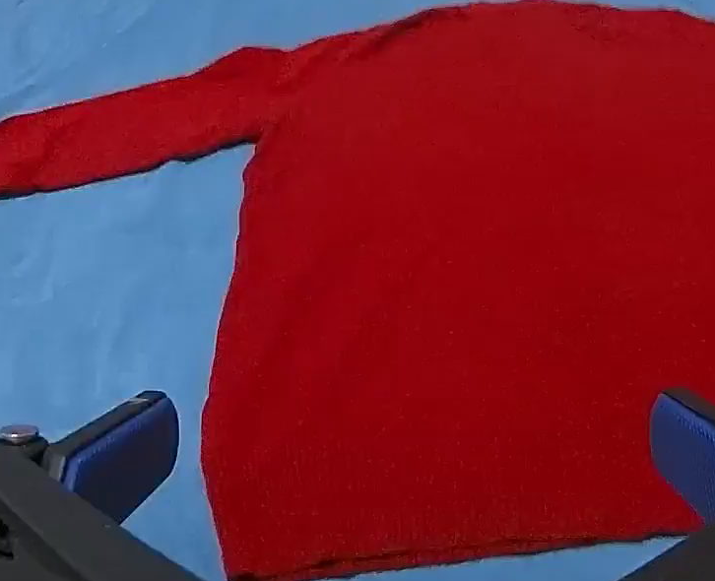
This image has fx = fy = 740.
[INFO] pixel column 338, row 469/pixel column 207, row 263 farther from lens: Pixel column 207, row 263
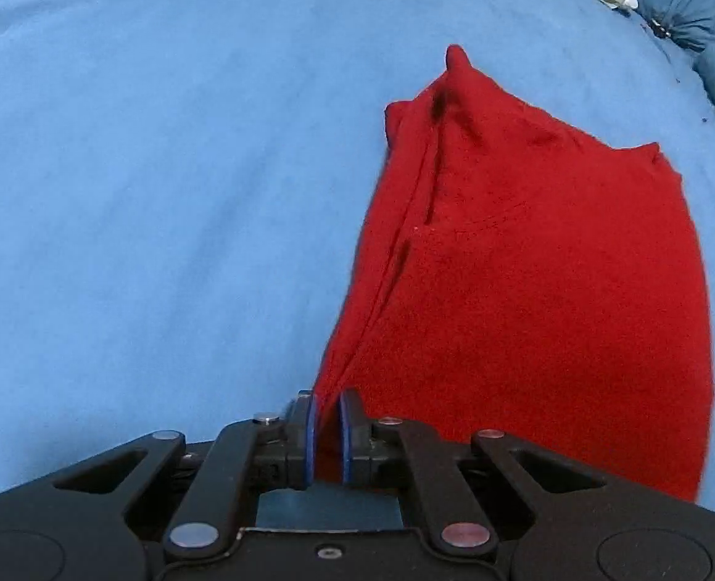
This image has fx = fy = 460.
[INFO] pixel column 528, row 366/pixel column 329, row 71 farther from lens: Pixel column 329, row 71
